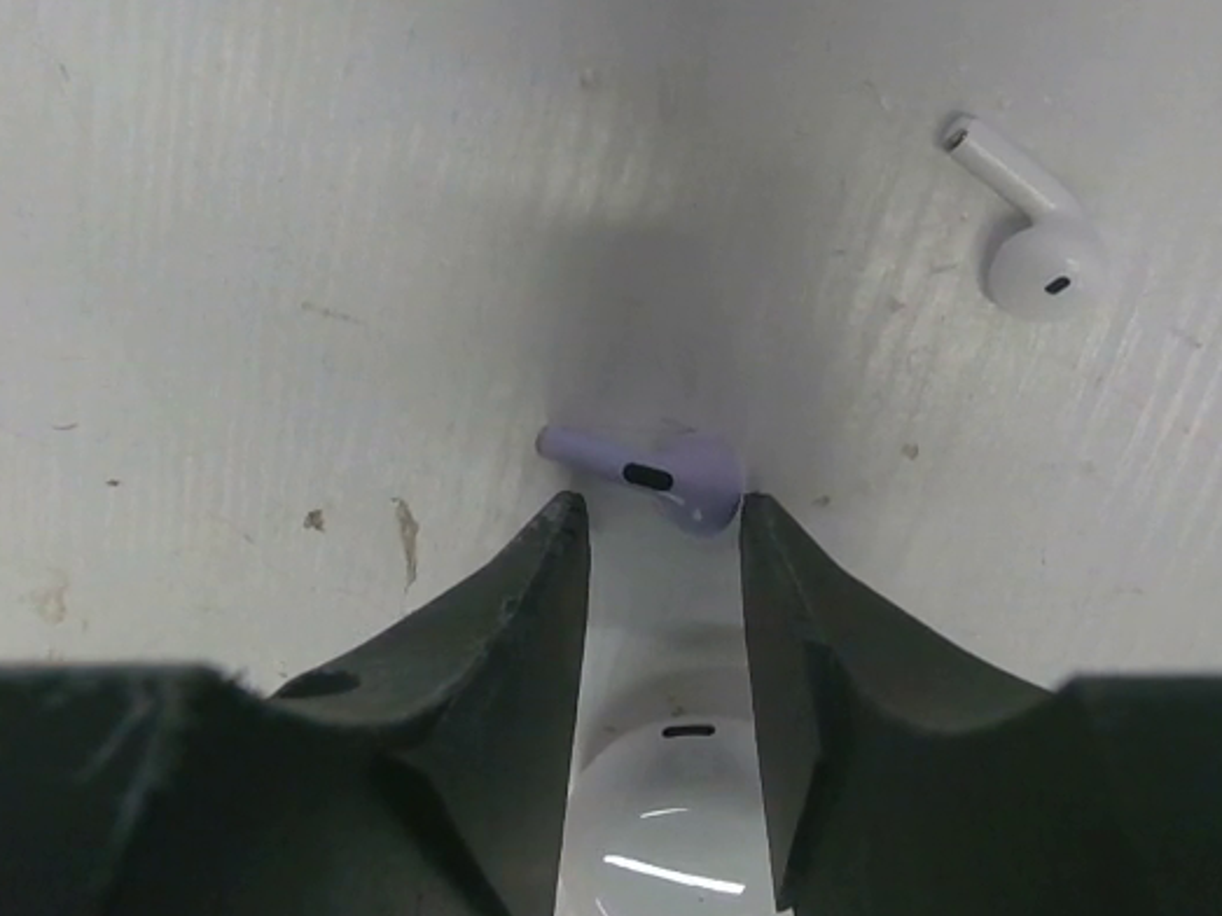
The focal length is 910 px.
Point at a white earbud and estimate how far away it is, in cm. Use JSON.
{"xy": [1052, 272], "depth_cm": 12.9}
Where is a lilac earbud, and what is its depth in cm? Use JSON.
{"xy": [695, 475], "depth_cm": 14.9}
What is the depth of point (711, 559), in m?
0.155
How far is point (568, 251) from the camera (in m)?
0.141
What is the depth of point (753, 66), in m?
0.133
